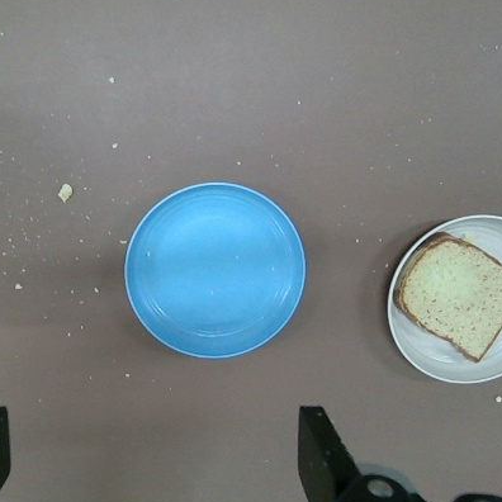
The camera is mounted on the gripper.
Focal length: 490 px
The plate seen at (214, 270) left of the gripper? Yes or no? No
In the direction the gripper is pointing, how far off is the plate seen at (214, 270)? 39.3 centimetres
